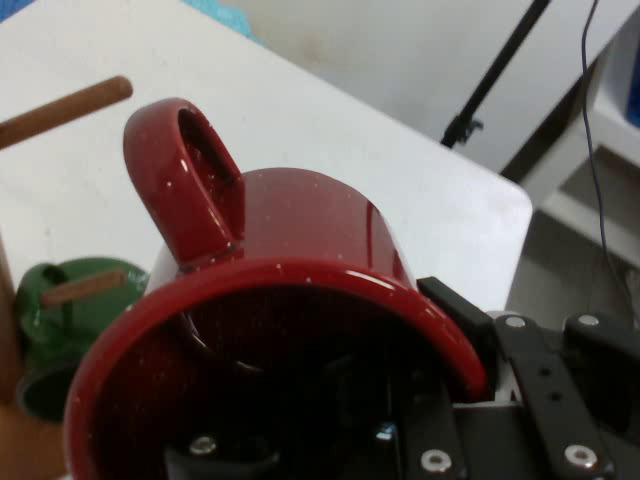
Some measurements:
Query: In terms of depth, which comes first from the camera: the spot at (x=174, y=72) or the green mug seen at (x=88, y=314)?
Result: The closer one is the green mug seen at (x=88, y=314).
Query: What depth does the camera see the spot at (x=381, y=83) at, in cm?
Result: I'd say 120 cm.
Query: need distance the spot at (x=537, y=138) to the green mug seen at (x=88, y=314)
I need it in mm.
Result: They're about 1772 mm apart.
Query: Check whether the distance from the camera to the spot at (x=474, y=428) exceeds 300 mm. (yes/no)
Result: no
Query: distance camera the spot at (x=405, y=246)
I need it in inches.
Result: That's 24 in.
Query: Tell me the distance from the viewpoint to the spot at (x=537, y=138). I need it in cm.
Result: Roughly 188 cm.
